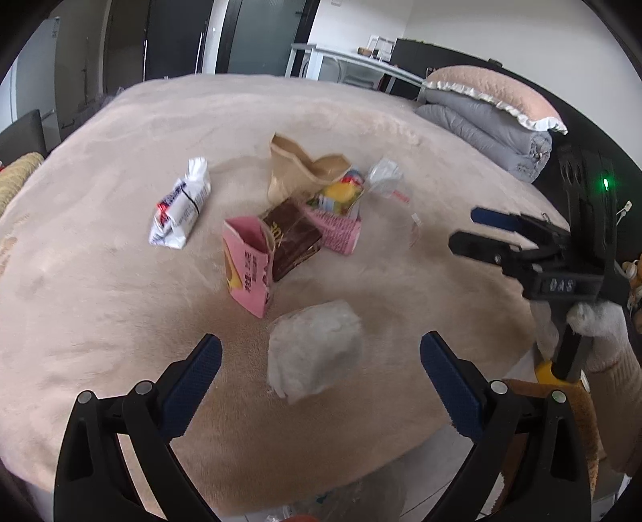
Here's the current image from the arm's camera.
Estimate depth: the pink printed carton located at [248, 264]. Reply in plain English.

Roughly 14.2 centimeters.

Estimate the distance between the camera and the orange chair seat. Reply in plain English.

I can't find the orange chair seat in this picture.

Where in the image can you see the tan paper bag?

[304, 168]

At which pixel can you see the dark brown snack packet, and how far away, in centimetres?

[292, 237], 19.2 centimeters

Give an estimate of the distance between the spot at [482, 151] and the spot at [169, 219]. Reply in plain English.

~116.0 centimeters

